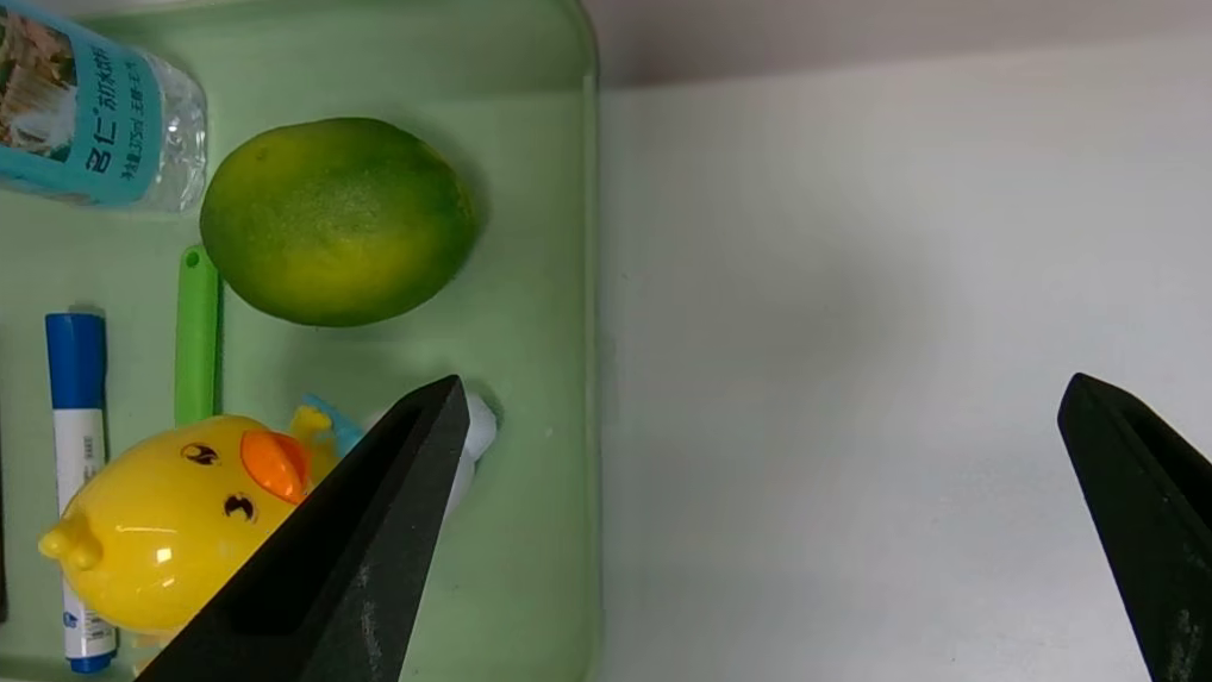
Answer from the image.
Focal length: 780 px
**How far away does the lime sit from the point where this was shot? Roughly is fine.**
Approximately 9 inches.

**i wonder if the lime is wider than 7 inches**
Nope.

